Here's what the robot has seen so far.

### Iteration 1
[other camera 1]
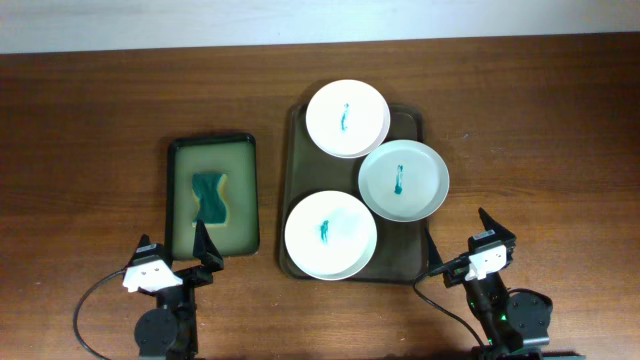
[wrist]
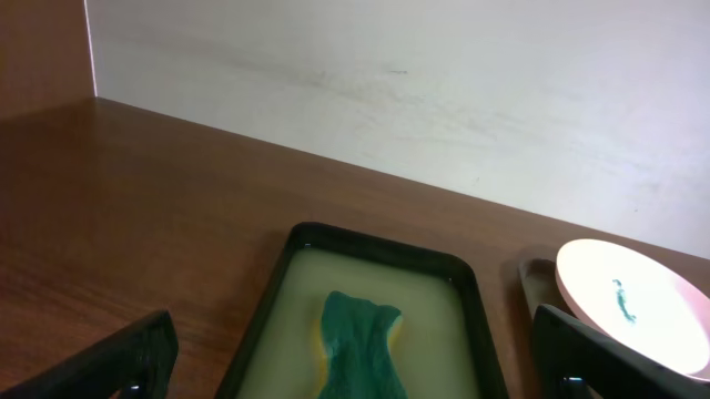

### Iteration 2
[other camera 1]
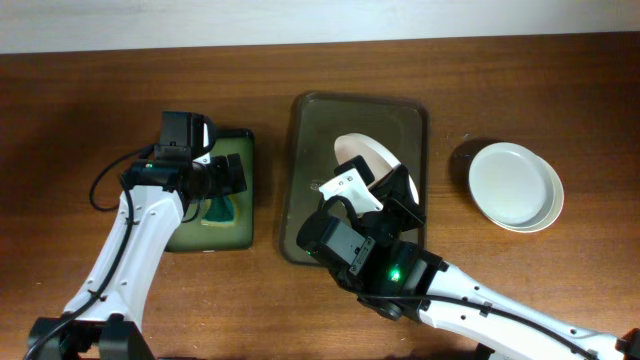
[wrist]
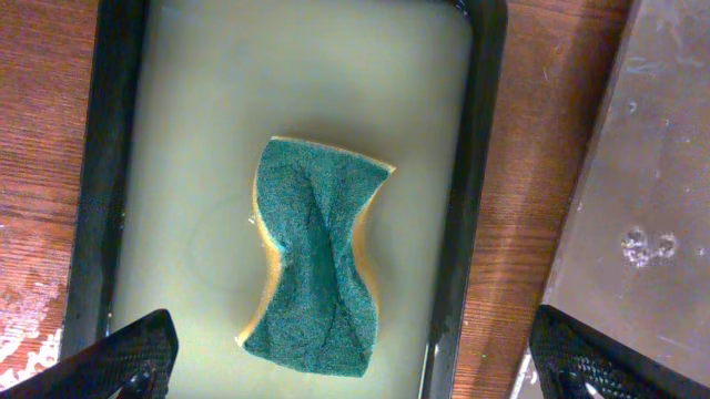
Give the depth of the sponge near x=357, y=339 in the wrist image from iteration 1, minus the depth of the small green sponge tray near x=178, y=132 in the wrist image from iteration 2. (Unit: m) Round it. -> 0.07 meters
